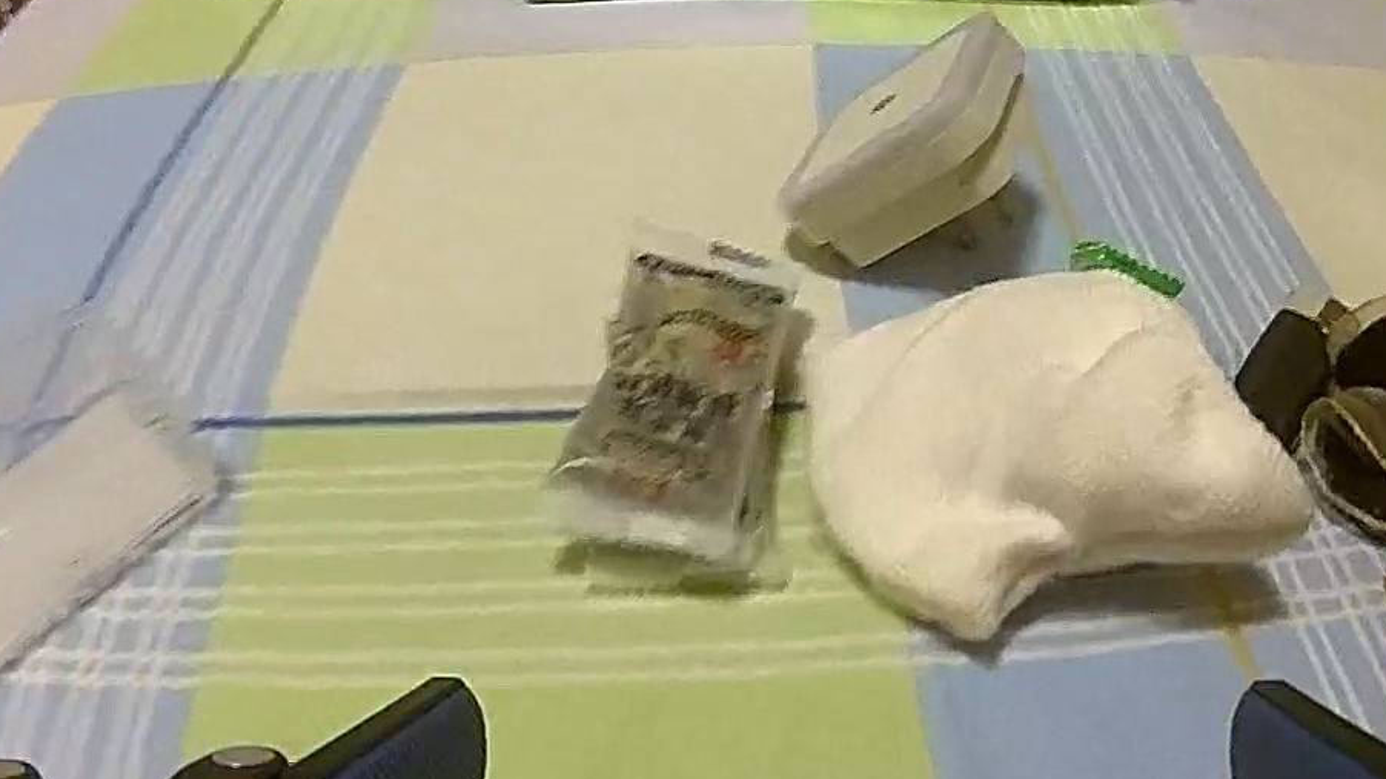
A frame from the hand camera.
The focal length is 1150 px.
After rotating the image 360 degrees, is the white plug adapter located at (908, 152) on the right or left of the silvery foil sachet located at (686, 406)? right
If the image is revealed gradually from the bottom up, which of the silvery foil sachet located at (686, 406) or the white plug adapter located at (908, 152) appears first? the silvery foil sachet
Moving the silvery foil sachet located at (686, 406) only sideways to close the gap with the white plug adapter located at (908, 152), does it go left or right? right
